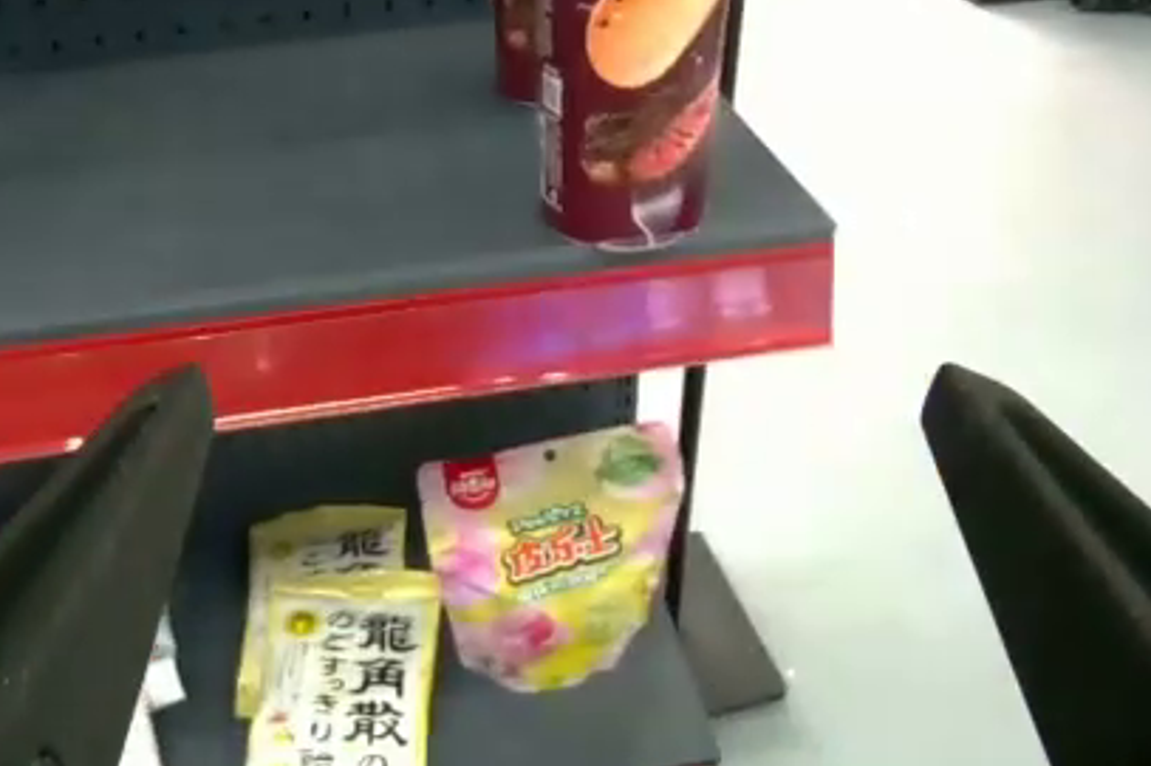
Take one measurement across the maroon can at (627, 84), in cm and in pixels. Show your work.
Actual span ≈ 5.9 cm
Endpoints: (541, 84), (716, 84)
Span in pixels = 716 - 541 = 175 px
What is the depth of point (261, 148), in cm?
44.1
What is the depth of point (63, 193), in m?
0.419
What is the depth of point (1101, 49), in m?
2.651
